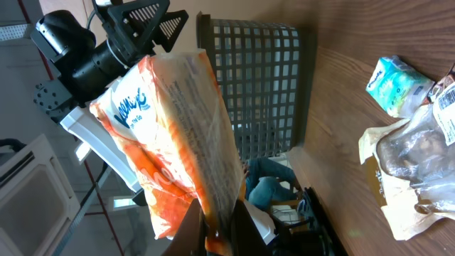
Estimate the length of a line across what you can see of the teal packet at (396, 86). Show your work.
Real size ≈ 5.5 cm
Edge pixels: (382, 107), (410, 67)
Size in pixels = √((410 - 382)² + (107 - 67)²) = 49 px
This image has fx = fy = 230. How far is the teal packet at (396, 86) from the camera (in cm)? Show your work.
Depth = focal length × real size / size in pixels = 230 × 5.5 / 49 = 25.8 cm
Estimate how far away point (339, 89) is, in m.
0.44
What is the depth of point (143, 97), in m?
0.08
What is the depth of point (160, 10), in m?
0.31
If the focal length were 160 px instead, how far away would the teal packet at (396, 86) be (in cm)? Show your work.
Depth = focal length × real size / size in pixels = 160 × 5.5 / 49 = 18.0 cm
